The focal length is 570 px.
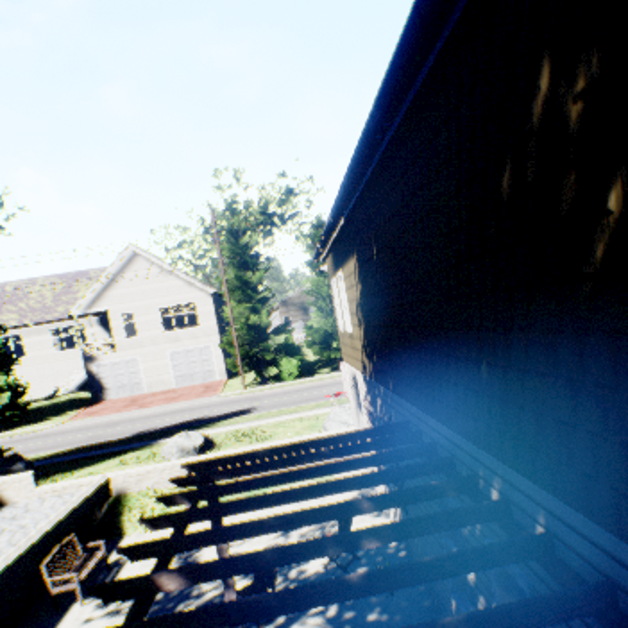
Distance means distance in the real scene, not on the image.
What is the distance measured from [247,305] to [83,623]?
28.7m

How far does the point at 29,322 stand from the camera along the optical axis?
49071 mm

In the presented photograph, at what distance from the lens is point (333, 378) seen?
35846 millimetres

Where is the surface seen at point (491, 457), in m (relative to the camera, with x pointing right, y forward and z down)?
(1.61, 4.98, 1.31)

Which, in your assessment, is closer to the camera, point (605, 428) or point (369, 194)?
point (605, 428)

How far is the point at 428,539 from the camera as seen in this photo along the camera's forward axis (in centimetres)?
865

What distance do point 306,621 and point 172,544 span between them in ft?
16.8

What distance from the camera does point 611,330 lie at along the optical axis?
2794 millimetres

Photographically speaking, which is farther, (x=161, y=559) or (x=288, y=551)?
(x=161, y=559)

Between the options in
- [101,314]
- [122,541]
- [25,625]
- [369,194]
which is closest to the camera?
[369,194]

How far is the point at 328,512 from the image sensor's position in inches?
212

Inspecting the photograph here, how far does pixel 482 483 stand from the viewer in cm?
537

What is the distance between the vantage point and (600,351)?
292 cm

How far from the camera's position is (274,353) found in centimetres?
3949

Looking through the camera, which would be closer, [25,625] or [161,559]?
[161,559]

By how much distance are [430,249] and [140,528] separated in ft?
44.0

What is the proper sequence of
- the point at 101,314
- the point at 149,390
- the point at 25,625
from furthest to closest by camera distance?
1. the point at 101,314
2. the point at 149,390
3. the point at 25,625

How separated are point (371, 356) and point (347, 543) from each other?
727 cm

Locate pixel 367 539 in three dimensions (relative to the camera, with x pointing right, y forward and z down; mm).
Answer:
(452, 4601, 1885)

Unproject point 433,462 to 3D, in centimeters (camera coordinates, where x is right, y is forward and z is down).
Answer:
(136, 625, 169)

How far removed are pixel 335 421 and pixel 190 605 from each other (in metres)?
10.5

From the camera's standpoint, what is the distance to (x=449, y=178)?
4.97m

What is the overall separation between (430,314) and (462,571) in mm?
3119
